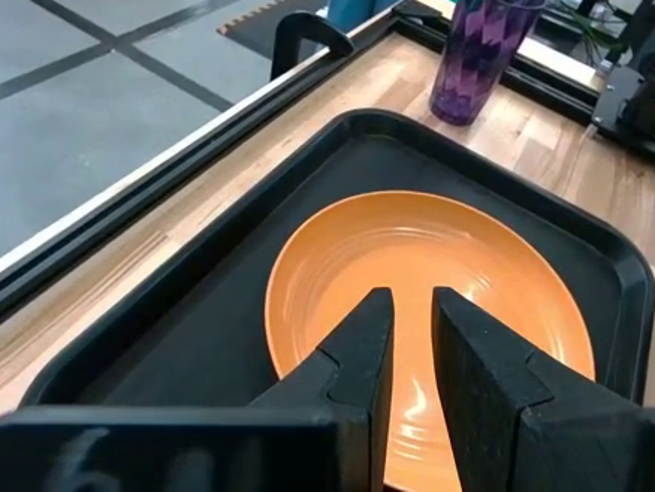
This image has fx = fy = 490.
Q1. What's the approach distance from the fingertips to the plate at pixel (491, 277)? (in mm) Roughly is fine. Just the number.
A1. 287

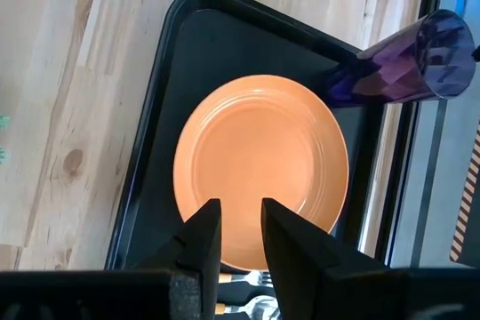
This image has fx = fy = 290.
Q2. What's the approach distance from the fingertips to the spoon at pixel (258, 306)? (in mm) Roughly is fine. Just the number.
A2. 202

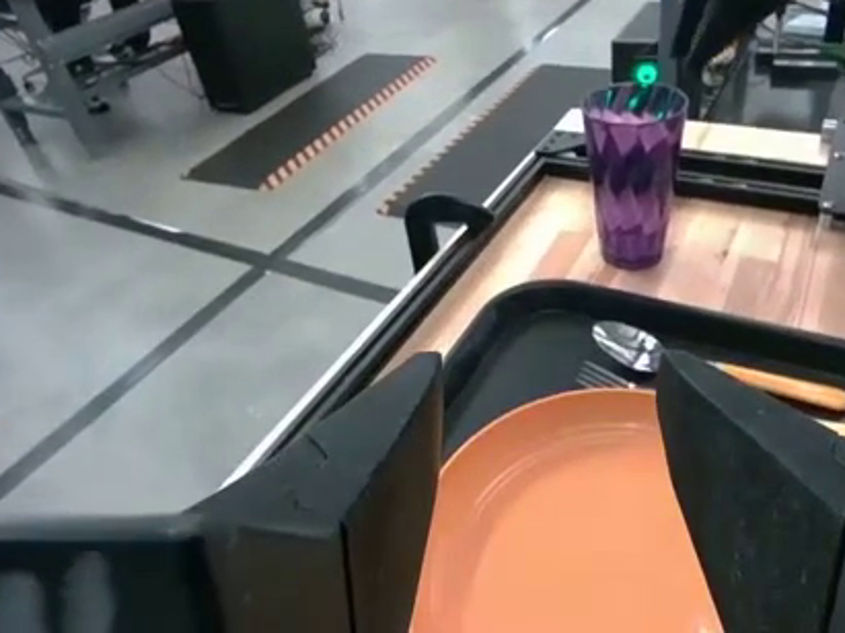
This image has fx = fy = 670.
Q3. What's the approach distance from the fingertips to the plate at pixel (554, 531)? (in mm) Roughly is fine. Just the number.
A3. 243

